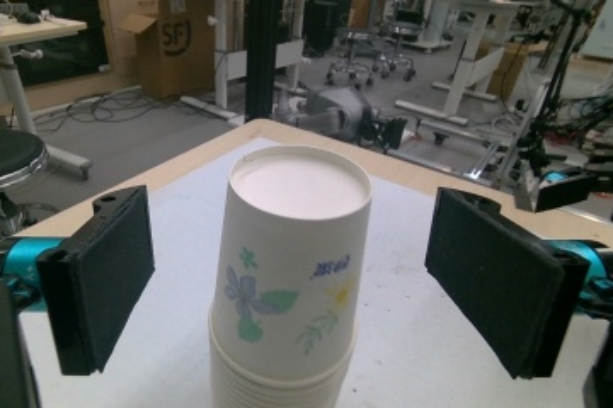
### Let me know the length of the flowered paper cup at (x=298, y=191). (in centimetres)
About 9.9 centimetres, I think.

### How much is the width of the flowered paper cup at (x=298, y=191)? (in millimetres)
My estimate is 54 millimetres.

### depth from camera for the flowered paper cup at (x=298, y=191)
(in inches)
Estimated at 5.5 inches.

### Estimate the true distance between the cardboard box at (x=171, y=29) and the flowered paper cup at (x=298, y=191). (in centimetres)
About 246.8 centimetres apart.

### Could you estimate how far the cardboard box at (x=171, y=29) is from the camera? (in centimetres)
229.0 centimetres or so.

